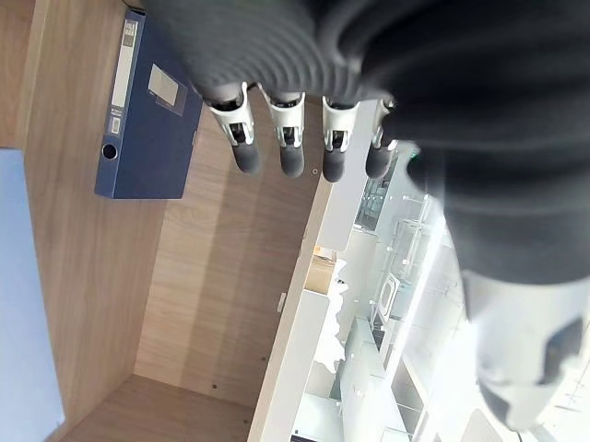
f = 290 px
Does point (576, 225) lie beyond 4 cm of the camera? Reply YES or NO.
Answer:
YES
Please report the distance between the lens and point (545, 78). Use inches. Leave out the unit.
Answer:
1.7
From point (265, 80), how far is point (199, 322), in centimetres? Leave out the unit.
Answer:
53.9
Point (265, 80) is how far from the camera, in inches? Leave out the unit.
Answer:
3.1
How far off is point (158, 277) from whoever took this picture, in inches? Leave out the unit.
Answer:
20.6
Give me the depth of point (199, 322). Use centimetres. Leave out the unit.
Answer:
54.4
